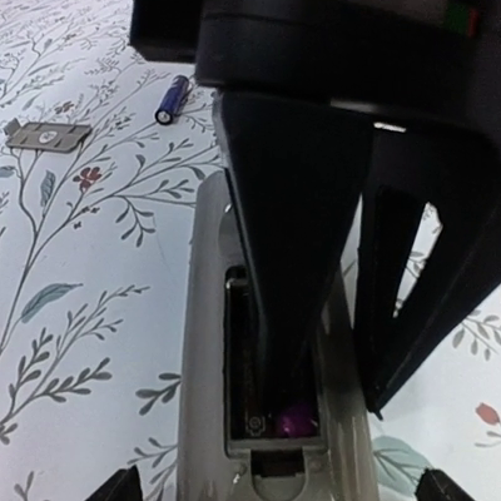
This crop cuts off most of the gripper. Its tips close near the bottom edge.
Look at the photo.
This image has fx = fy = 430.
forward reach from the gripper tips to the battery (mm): 175
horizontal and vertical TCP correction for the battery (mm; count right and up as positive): [-58, 81]
